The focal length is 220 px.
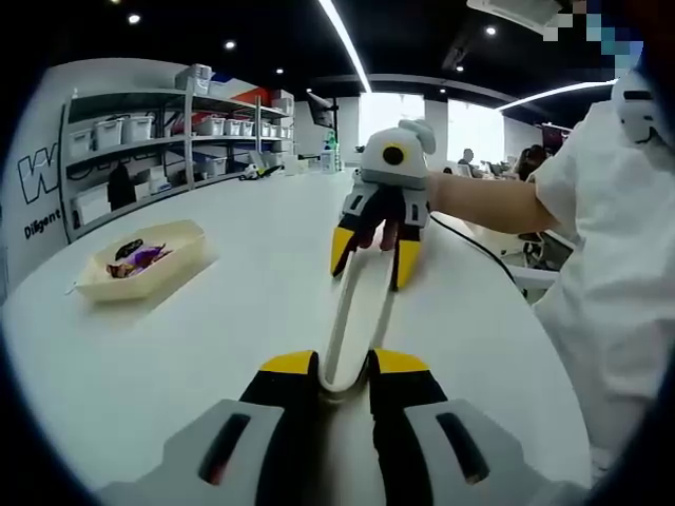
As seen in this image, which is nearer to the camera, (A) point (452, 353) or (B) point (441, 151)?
(A) point (452, 353)

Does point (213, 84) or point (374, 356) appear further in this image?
point (213, 84)

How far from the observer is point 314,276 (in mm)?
210

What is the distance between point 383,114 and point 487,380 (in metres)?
5.79

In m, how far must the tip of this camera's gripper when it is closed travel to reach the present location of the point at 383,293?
0.07

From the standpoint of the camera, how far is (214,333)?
13.4 centimetres

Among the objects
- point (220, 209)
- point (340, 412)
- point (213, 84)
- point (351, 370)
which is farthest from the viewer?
point (213, 84)

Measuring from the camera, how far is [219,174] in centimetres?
249.8

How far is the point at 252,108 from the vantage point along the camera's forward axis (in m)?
2.73

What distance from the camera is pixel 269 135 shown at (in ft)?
11.07

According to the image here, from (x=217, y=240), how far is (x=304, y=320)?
0.22 m

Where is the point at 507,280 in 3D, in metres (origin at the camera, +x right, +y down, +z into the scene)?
(0.179, 0.031, 0.191)

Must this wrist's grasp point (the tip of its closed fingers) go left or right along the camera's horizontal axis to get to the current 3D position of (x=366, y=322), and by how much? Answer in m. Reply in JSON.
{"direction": "right", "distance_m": 0.020}

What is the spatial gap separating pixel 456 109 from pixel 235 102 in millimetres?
4931

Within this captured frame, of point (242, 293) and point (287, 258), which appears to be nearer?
point (242, 293)

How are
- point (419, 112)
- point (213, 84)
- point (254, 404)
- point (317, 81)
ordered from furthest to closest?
1. point (419, 112)
2. point (317, 81)
3. point (213, 84)
4. point (254, 404)

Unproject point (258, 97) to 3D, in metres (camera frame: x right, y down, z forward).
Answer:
(-1.326, -2.472, 2.743)

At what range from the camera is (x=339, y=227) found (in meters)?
0.22

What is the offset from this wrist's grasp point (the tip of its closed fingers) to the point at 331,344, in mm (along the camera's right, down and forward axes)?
(-4, 7, 7)

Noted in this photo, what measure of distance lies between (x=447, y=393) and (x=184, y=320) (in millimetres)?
193

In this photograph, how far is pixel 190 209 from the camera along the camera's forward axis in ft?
1.73

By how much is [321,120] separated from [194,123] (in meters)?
1.88

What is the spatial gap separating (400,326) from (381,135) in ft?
0.53

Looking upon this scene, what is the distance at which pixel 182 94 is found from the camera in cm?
140.1

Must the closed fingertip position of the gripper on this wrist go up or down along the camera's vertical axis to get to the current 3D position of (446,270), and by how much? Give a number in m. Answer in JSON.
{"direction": "up", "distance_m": 0.031}

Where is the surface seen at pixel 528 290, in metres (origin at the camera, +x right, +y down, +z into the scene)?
(0.370, 0.075, 0.320)

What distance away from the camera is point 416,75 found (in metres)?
3.32
